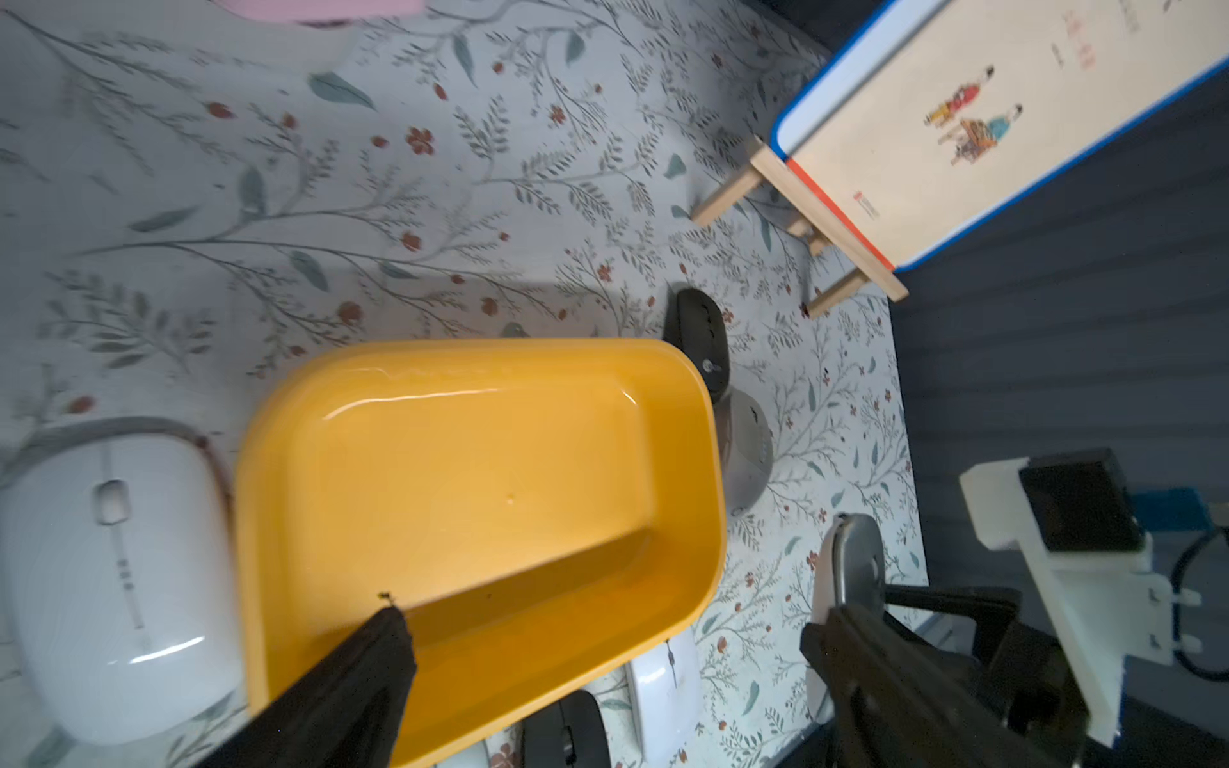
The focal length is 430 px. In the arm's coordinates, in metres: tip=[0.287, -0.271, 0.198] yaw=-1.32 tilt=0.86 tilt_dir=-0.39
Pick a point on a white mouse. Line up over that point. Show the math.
White mouse: at (663, 673)
Spot straight below the gripper: (432, 533)
Error right in the picture ≈ 0.147 m
Error up in the picture ≈ -0.094 m
Picture right, in the arm's axes = (cos(yaw), sin(yaw)) = (cos(-1.32), sin(-1.32)) = (0.248, -0.969)
Picture up, in the arm's axes = (-sin(yaw), cos(yaw)) = (0.969, 0.248)
Move = error right · picture right + error up · picture up = 0.147 · (0.248, -0.969) + (-0.094) · (0.969, 0.248) = (-0.055, -0.166) m
Target = tip + move = (0.287, -0.271) + (-0.055, -0.166) = (0.232, -0.437) m
Distance to move = √((-0.055)² + (-0.166)²) = 0.175 m
Lined up already (within 0.02 m)? 0.175 ≥ 0.02, so no
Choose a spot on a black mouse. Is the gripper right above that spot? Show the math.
Black mouse: at (561, 731)
Spot straight below the gripper: (432, 533)
Error right in the picture ≈ 0.076 m
Error up in the picture ≈ -0.109 m
Picture right, in the arm's axes = (cos(yaw), sin(yaw)) = (cos(-1.32), sin(-1.32)) = (0.248, -0.969)
Picture up, in the arm's axes = (-sin(yaw), cos(yaw)) = (0.969, 0.248)
Move = error right · picture right + error up · picture up = 0.076 · (0.248, -0.969) + (-0.109) · (0.969, 0.248) = (-0.087, -0.101) m
Target = tip + move = (0.287, -0.271) + (-0.087, -0.101) = (0.200, -0.372) m
Distance to move = √((-0.087)² + (-0.101)²) = 0.133 m
Lined up (within 0.02 m)? 0.133 ≥ 0.02, so no
